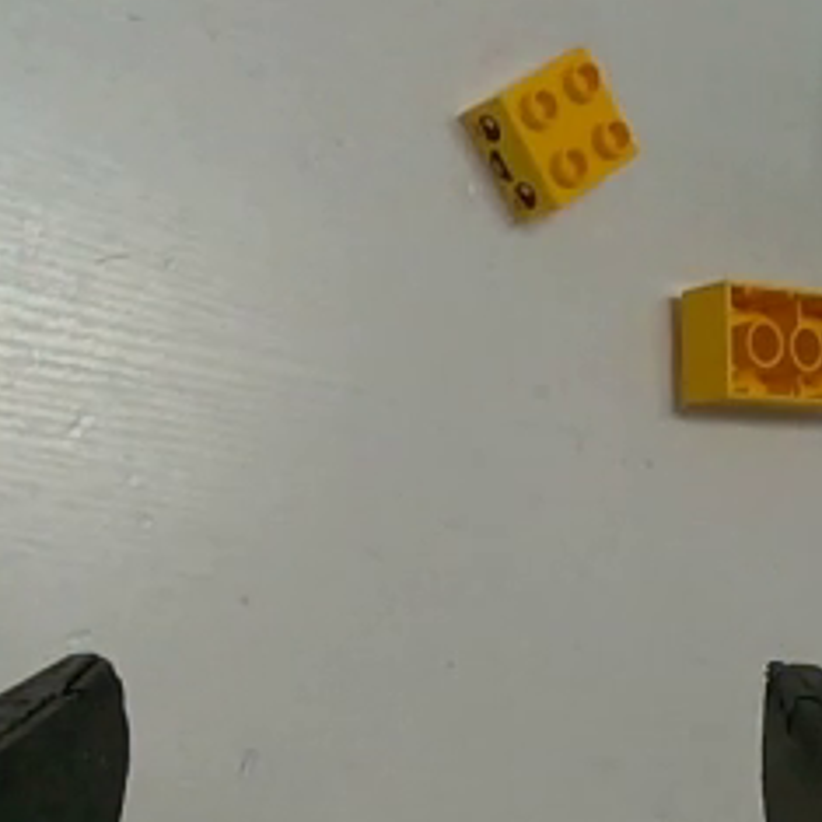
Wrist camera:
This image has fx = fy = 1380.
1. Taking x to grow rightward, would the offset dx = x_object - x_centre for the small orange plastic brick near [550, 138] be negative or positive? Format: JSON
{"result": "positive"}
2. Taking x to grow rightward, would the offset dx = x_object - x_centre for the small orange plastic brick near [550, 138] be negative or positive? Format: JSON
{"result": "positive"}
